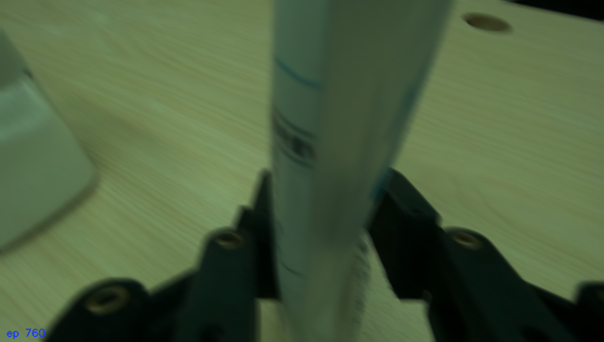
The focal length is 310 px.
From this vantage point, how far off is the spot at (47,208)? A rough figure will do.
Approx. 15 cm.

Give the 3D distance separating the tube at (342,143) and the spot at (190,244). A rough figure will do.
Approx. 13 cm.

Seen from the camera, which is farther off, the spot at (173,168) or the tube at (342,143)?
The spot at (173,168).

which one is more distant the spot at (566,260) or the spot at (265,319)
The spot at (566,260).

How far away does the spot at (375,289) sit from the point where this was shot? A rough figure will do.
Approx. 14 cm.

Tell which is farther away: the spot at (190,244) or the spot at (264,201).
The spot at (190,244).

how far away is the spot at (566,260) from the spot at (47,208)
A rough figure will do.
Approx. 26 cm.

